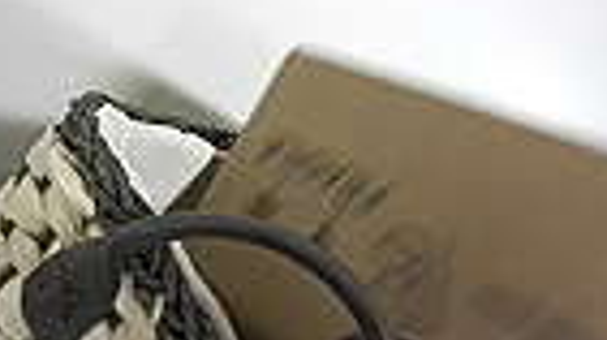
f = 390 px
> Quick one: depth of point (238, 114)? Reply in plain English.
As far as I can tell, point (238, 114) is 42.1 cm from the camera.
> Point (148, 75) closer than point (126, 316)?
No.
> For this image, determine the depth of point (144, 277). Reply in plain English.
Point (144, 277) is at a depth of 12.9 cm.
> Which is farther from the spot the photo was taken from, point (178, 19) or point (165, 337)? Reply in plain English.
Looking at point (178, 19) and point (165, 337), the one further back is point (178, 19).
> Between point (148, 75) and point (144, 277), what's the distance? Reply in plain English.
The distance separating point (148, 75) and point (144, 277) is roughly 26.3 cm.
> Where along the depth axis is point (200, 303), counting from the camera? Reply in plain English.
Measured from the camera, point (200, 303) is 13.4 cm away.
